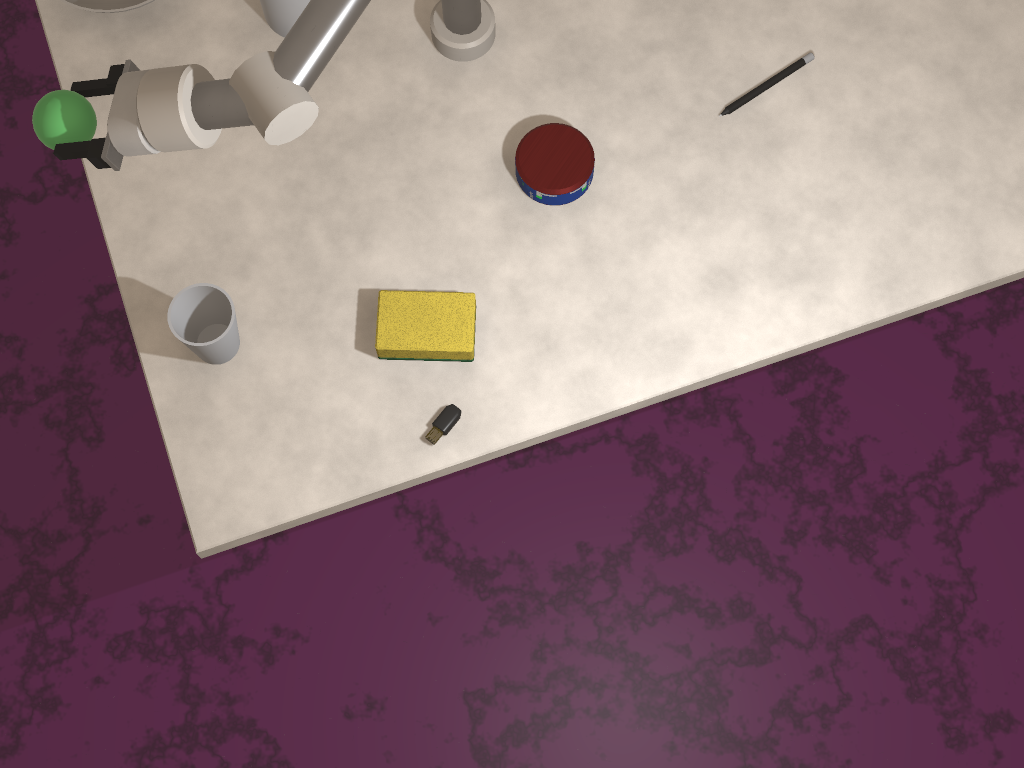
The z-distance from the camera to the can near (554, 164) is one hundred sixty-two centimetres.
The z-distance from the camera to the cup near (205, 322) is one hundred fifty-nine centimetres.
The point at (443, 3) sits one hundred sixty-three centimetres from the camera.
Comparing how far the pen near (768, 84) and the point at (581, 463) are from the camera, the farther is the point at (581, 463).
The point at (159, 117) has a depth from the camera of one hundred thirty-two centimetres.
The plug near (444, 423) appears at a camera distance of one hundred fifty-five centimetres.
